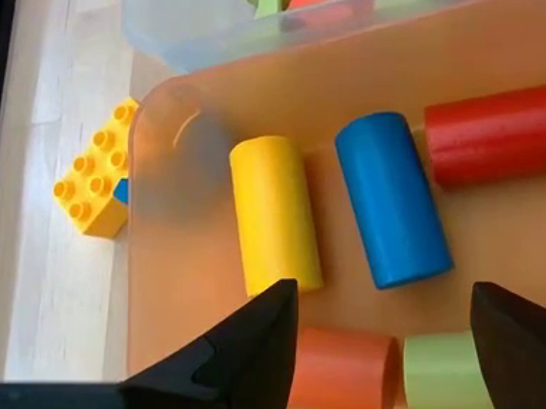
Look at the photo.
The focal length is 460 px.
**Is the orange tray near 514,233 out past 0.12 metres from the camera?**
Yes.

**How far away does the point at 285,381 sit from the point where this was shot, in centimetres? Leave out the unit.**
8.9

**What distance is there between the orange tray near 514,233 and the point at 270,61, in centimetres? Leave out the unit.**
10.7

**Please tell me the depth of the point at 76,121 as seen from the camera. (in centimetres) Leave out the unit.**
27.6

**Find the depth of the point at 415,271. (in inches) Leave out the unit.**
5.8

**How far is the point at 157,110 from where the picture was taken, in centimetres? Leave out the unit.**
17.0

